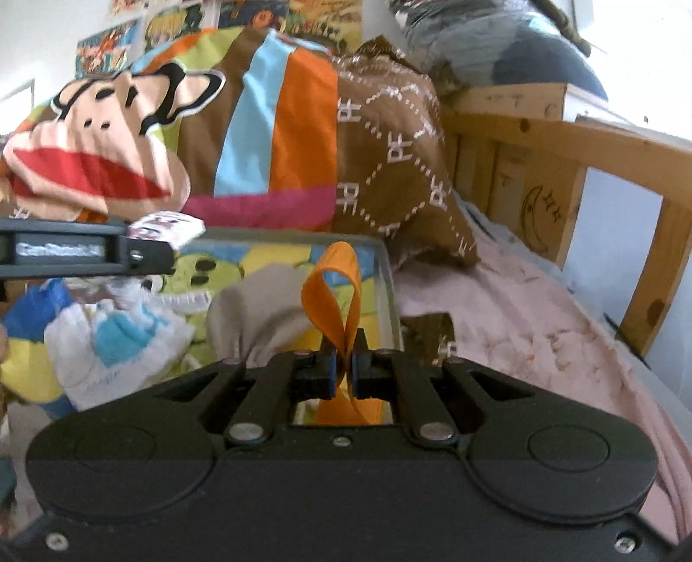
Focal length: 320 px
**What is the distance between the camera and the pink blanket at [540, 328]? No need to be exact.**
0.21 meters

**How far away does the surface at [124, 149] sit from the point where this was shot? No need to be exact.**
0.33 meters

**the depth at the surface at [468, 125]? No need to be exact.**
0.57 meters

**The surface at [429, 281] vs the surface at [373, 363], which is nearer the lens?**
The surface at [373, 363]

**Is the surface at [535, 517] or the surface at [503, 107] the nearer one?**
The surface at [535, 517]

**Guess how far the surface at [443, 304] is from the lens. No need to be exact.**
0.26 meters

